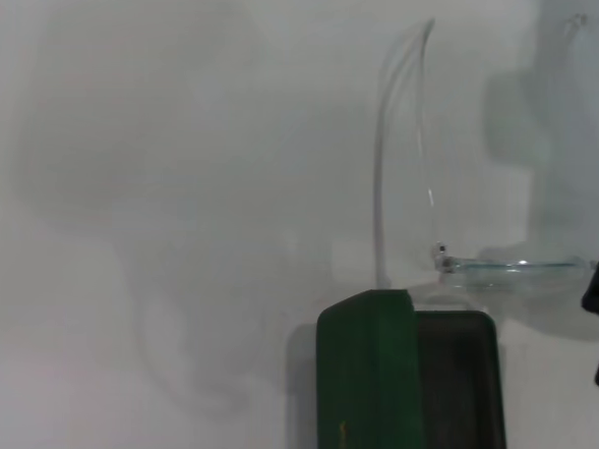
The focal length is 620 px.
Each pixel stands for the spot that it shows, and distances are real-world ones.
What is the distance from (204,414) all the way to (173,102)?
15.3 centimetres

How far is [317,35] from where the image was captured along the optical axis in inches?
12.81

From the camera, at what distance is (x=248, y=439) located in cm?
27.4

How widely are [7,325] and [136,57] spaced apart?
0.477ft

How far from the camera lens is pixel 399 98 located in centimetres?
31.7

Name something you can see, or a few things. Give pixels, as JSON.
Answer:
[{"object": "case", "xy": [373, 388]}, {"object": "clear glasses", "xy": [442, 260]}]

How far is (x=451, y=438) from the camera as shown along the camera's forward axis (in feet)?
0.887

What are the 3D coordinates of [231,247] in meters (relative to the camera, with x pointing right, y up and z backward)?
(-0.033, -0.011, -0.296)

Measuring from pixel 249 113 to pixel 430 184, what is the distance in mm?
97

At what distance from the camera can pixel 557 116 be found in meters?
0.316

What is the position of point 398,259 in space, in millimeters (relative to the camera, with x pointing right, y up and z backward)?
(47, -17, -296)

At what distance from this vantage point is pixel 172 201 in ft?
0.990

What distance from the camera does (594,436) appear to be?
277mm

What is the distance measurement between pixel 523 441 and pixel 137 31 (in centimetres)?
27.3

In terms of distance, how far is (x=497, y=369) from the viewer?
0.913 ft
